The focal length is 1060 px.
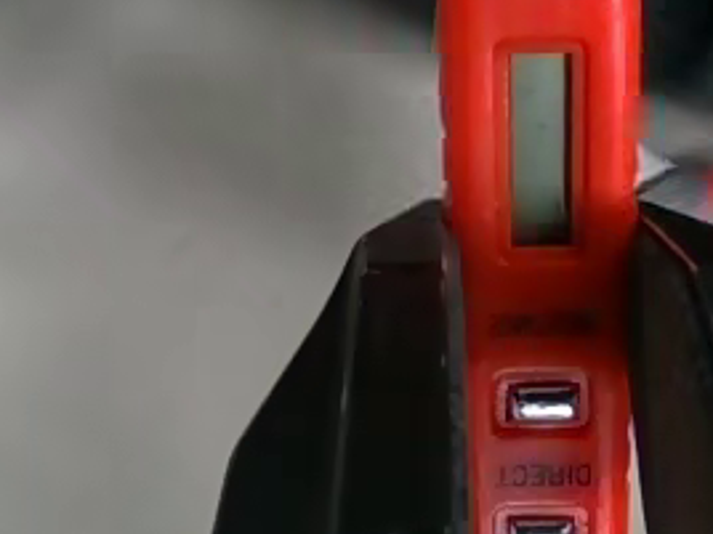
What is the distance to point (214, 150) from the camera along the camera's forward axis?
0.522ft

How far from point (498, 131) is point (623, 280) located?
17 millimetres

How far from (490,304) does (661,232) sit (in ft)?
0.053

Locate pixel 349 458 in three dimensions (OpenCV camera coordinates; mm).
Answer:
(0, 12, 65)

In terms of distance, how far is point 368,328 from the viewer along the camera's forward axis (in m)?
0.079

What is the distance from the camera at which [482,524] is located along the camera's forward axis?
10.1 cm

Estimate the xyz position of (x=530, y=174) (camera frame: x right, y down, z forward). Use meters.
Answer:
(0.015, -0.008, 0.088)

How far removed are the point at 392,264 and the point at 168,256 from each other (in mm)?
79

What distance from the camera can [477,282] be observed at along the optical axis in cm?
9.2

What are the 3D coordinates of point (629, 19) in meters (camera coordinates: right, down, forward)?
(0.023, -0.021, 0.084)

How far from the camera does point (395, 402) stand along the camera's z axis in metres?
0.069

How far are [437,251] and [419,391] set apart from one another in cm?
2.2

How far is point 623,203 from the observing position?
0.089m

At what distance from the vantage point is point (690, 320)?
2.96 inches

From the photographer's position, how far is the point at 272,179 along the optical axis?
158 mm

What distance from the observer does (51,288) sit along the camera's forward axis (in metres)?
0.163
